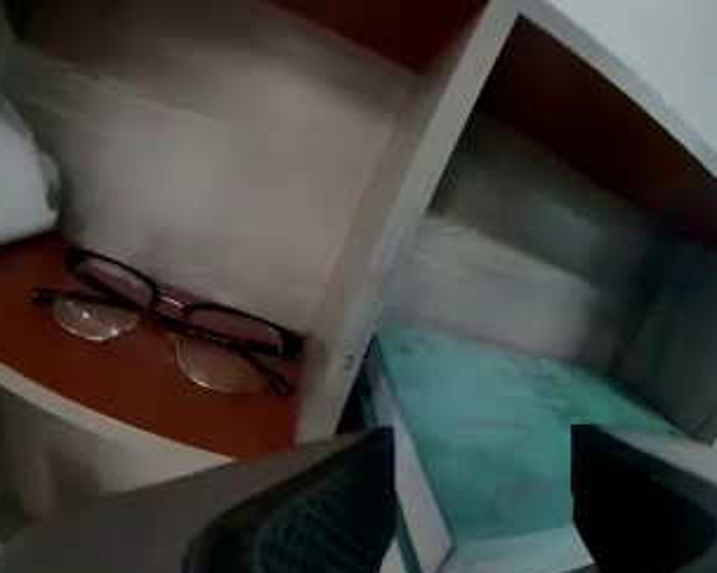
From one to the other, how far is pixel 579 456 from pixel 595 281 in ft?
0.82

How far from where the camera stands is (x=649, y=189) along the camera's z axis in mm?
189

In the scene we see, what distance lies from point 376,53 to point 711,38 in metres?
0.35

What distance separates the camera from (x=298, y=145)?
0.23m

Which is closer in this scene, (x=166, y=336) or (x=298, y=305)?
(x=166, y=336)

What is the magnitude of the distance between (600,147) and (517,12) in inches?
4.80

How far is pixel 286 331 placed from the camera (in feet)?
0.68

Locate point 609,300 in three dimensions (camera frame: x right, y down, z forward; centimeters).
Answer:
(23.2, 1.7, 27.7)

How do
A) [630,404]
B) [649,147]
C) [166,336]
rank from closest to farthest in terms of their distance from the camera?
1. [649,147]
2. [166,336]
3. [630,404]

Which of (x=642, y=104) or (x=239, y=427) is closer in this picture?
(x=642, y=104)

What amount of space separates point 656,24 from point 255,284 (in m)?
0.40

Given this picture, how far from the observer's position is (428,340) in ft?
0.82

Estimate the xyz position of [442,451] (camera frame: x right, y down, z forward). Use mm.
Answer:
(30, 66, 133)

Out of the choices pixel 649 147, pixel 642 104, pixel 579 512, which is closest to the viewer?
pixel 579 512

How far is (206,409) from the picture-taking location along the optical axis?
163 millimetres

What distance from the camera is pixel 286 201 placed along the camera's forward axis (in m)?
0.24

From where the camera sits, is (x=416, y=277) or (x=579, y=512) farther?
(x=416, y=277)

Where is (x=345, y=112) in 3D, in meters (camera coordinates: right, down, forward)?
(-0.013, -0.113, 0.223)

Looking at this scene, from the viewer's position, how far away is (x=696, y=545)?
35 mm

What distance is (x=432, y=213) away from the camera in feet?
0.81

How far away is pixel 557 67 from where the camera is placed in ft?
0.39

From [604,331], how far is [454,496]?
27.2cm

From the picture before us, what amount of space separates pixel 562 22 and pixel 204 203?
0.23 metres
